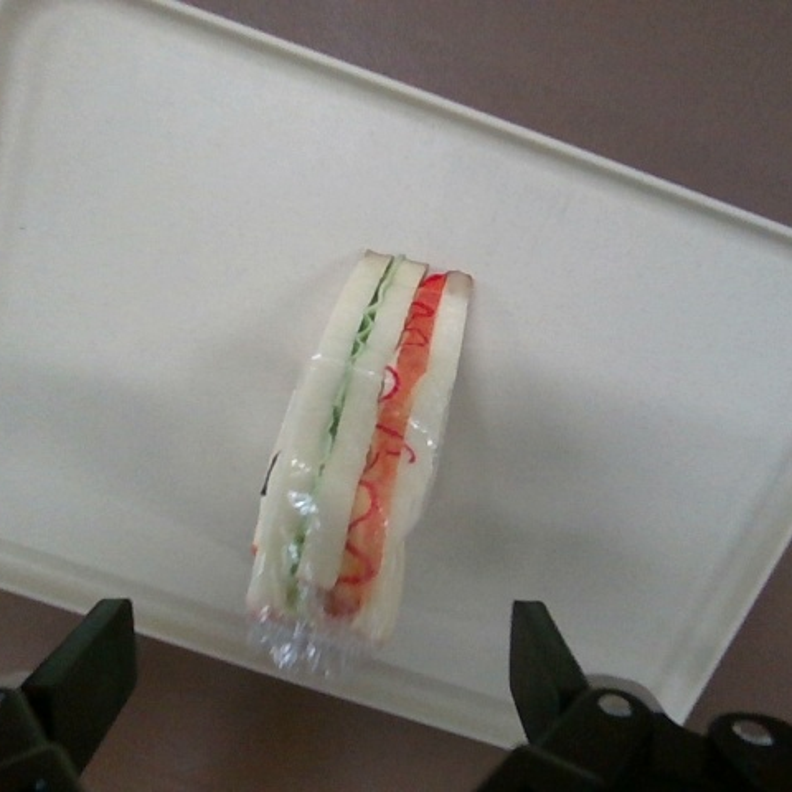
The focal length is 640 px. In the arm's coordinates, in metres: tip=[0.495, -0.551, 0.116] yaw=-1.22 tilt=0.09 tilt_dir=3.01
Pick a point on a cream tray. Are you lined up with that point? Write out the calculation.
Cream tray: pixel (139, 246)
Going straight down, the gripper lands at: (339, 551)
Gap right in the image ≈ -0.087 m
Gap up in the image ≈ 0.090 m
Image right, in the arm's axes = (cos(yaw), sin(yaw)) = (cos(-1.22), sin(-1.22)) = (0.344, -0.939)
Image up, in the arm's axes = (-sin(yaw), cos(yaw)) = (0.939, 0.344)
Move = gap right * image right + gap up * image up = -0.087 * (0.344, -0.939) + 0.090 * (0.939, 0.344) = (0.055, 0.113) m
Target = tip + move = (0.495, -0.551) + (0.055, 0.113) = (0.550, -0.438) m
Distance to move = sqrt(0.055^2 + 0.113^2) = 0.126 m
Lined up (within 0.02 m)? 0.126 >= 0.02, so no
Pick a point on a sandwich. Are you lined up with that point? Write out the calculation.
Sandwich: pixel (363, 446)
Going straight down, the gripper lands at: (339, 551)
Gap right in the image ≈ 0.007 m
Gap up in the image ≈ 0.030 m
Image right, in the arm's axes = (cos(yaw), sin(yaw)) = (cos(-1.22), sin(-1.22)) = (0.344, -0.939)
Image up, in the arm's axes = (-sin(yaw), cos(yaw)) = (0.939, 0.344)
Move = gap right * image right + gap up * image up = 0.007 * (0.344, -0.939) + 0.030 * (0.939, 0.344) = (0.031, 0.004) m
Target = tip + move = (0.495, -0.551) + (0.031, 0.004) = (0.526, -0.547) m
Distance to move = sqrt(0.031^2 + 0.004^2) = 0.031 m
Lined up (within 0.02 m)? 0.031 >= 0.02, so no
